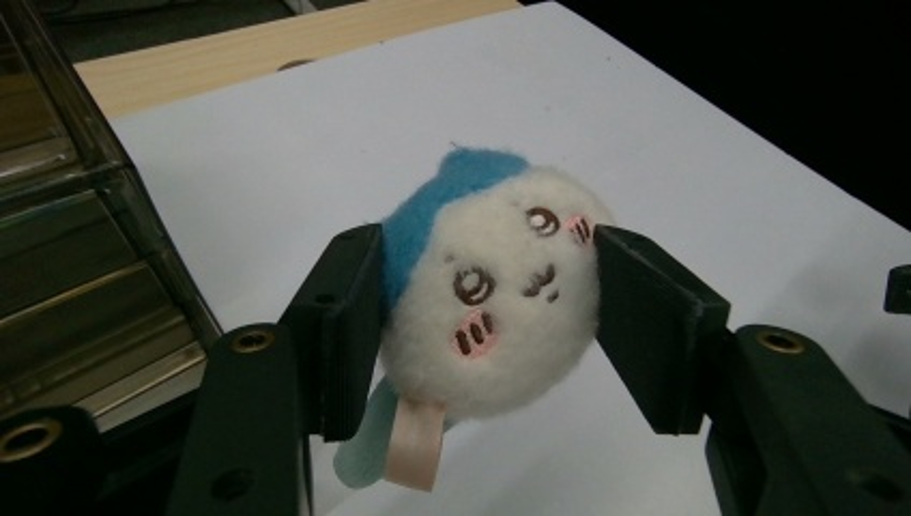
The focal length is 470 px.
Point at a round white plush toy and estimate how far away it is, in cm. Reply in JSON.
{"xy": [495, 291], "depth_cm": 8.8}
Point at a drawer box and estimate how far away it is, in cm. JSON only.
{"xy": [65, 248], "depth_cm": 12.4}
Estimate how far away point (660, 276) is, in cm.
7.9
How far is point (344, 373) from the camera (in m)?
0.07
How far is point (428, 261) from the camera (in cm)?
8.8
